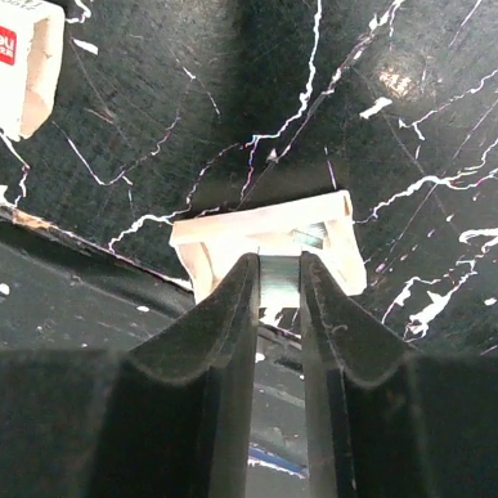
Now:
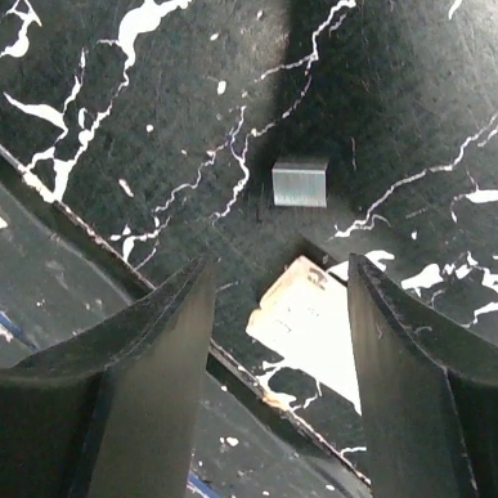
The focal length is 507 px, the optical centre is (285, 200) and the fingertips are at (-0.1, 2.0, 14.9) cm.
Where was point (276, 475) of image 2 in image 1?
[75, 315]
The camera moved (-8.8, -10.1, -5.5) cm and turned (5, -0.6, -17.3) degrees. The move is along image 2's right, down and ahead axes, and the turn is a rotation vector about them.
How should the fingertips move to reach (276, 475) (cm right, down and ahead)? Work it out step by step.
Match in image 1: (75, 315)
Lens distortion: small
Corrected for the turn = (75, 315) rotated by (-5, 0.6, 17.3) degrees = (46, 293)
Shift in x = 46 - 276 = -230 px
Pixels from centre = 46 - 285 = -239 px
Depth = (focal length * move right - pixels from centre * move ahead) / shift = (507 * (-8.8) - (-239) * (-5.5)) / (-230) = (-4461.6 - 1314.5) / (-230) = -5776.1 / (-230) = 25.1 cm
Right of the camera: about -0.5 cm
Down from the camera: about 13.8 cm
From the fingertips = (right, down, depth) - fingertips = (-0.5, 13.8, 25.1) - (-0.1, 2.0, 14.9) = (-0.4, 11.8, 10.2) cm
Would closing now pinch that exact spot? no
